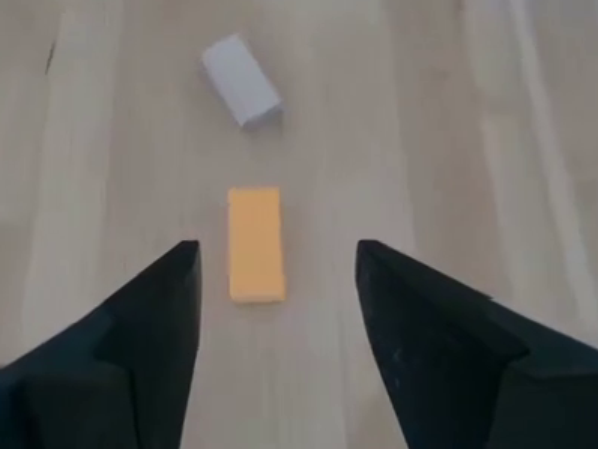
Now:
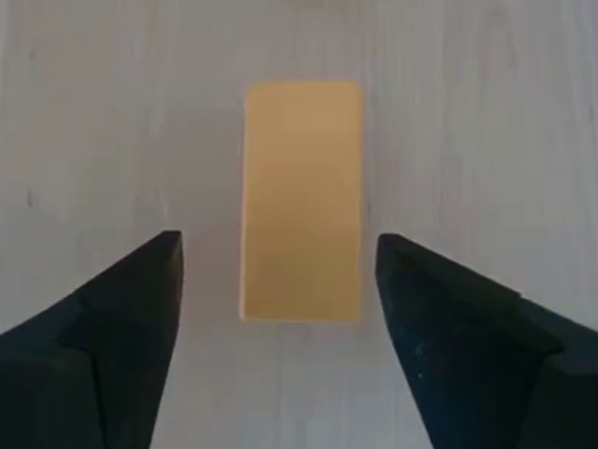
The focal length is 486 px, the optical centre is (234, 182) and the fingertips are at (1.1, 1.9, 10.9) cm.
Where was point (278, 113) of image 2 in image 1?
[242, 204]
